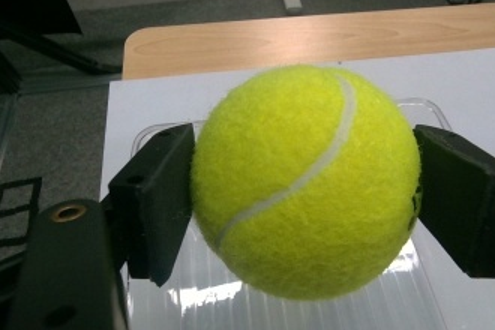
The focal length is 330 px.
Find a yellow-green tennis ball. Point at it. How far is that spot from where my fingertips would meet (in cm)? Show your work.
Where the fingertips would meet: pixel (296, 161), depth ≈ 10.8 cm
Yellow-green tennis ball: pixel (306, 167), depth ≈ 7.8 cm
Forward = object depth − fingertip depth = 7.8 − 10.8 = -3.0 cm
Right of the fingertips ≈ 0.1 cm
Down from the fingertips ≈ 0.3 cm
Total distance = √(forward² + right² + down²) = √((-3.0)² + 0.1² + 0.3²) = 3.0 cm
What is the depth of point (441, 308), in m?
0.195
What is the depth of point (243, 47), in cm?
34.2
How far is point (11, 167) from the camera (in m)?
1.015
